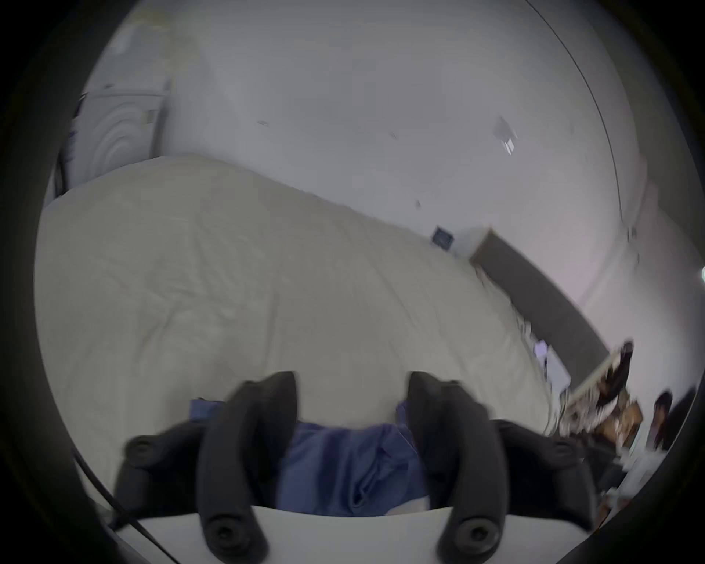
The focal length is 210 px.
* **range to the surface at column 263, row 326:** 28.4 cm
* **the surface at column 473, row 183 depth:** 111.9 cm
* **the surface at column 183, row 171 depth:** 54.0 cm
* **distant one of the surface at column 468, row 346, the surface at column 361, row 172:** the surface at column 361, row 172
